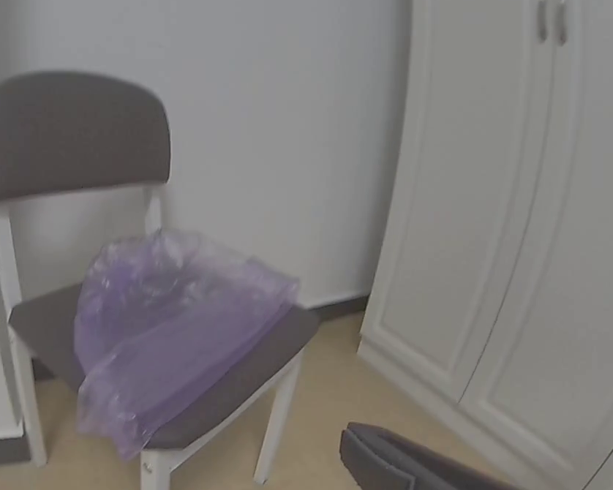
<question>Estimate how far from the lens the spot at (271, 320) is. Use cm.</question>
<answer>56.2 centimetres.</answer>
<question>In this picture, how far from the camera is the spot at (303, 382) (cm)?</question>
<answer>110.5 centimetres.</answer>
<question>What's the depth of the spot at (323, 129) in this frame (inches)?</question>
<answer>46.8 inches.</answer>
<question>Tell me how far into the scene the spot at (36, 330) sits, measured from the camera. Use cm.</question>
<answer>44.5 centimetres.</answer>
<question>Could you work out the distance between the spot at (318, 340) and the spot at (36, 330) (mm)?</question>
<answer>1003 millimetres.</answer>
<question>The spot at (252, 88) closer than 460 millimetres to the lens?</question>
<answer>No.</answer>
